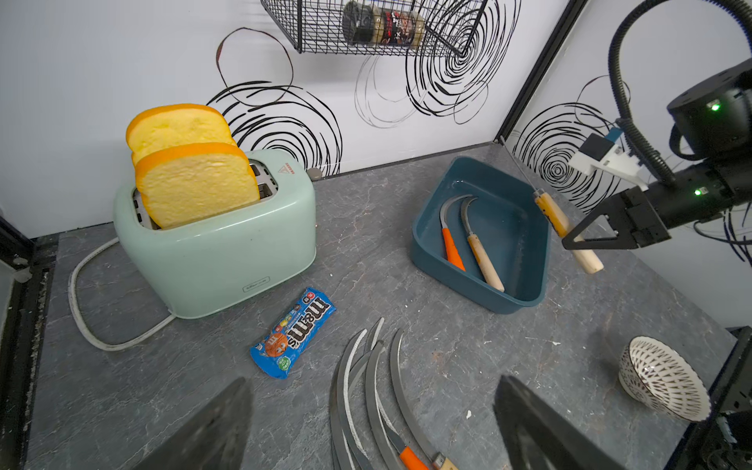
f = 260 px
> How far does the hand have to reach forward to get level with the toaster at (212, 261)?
About 0.205 m.
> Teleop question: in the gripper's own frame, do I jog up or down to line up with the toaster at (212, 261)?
Down.
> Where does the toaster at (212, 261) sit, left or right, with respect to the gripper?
Left.
